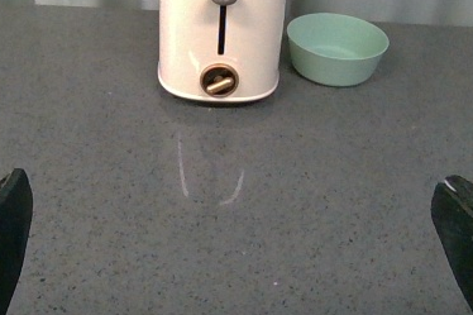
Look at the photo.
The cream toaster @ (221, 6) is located 0.39 metres from the end effector's fingertips.
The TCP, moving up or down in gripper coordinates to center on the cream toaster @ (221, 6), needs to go 0.11 metres down.
